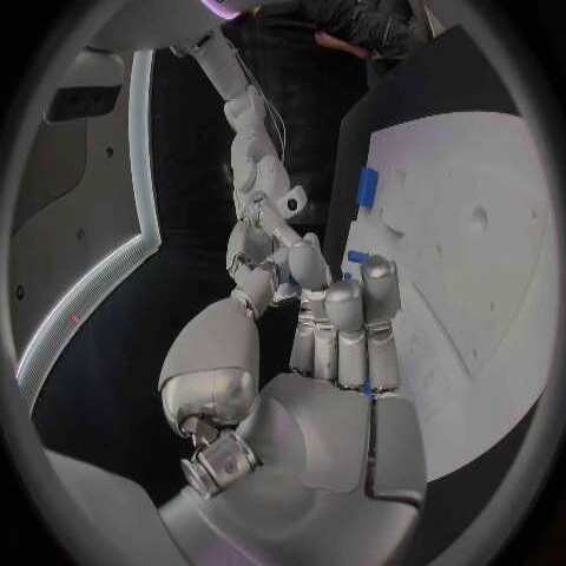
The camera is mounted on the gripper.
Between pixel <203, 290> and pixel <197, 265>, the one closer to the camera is pixel <203, 290>.
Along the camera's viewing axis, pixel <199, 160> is 107.1 cm out.
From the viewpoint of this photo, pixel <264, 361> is 75.2 cm away.
